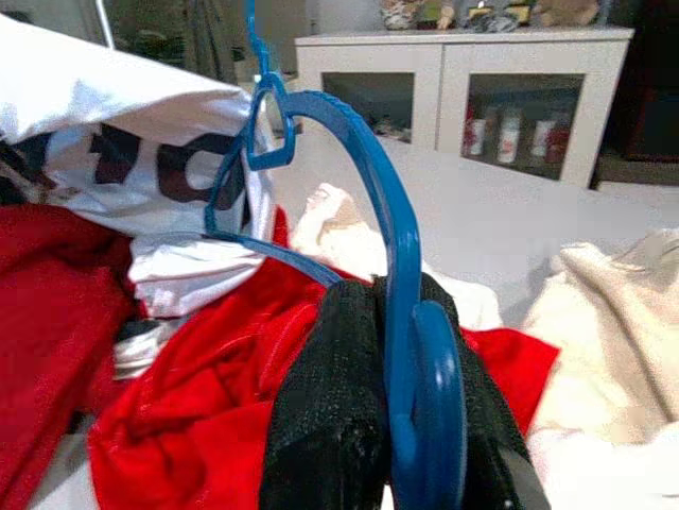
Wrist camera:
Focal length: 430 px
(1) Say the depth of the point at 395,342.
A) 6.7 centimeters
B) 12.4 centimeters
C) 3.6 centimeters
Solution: A
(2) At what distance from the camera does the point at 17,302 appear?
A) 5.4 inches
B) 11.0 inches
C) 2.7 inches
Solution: B
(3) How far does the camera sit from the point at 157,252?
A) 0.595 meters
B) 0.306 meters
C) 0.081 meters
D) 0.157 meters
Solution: B
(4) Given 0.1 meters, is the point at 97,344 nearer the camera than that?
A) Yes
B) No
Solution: B
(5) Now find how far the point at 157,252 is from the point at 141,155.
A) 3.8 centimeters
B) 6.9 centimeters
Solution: B
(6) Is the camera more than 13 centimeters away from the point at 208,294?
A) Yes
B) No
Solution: A
